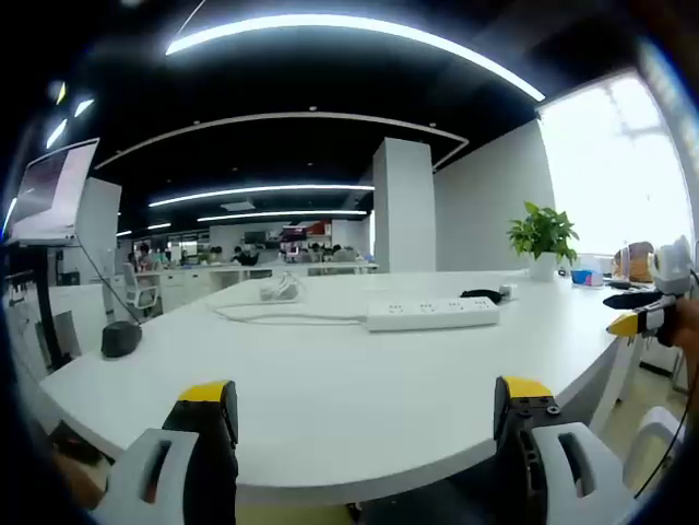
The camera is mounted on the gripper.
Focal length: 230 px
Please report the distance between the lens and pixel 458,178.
approximately 303.0 centimeters
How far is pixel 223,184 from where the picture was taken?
approximately 396.7 centimeters
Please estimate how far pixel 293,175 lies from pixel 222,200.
approximately 181.8 centimeters
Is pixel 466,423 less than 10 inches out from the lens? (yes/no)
yes
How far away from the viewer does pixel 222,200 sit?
approximately 440.1 centimeters
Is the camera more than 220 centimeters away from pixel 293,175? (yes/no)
yes
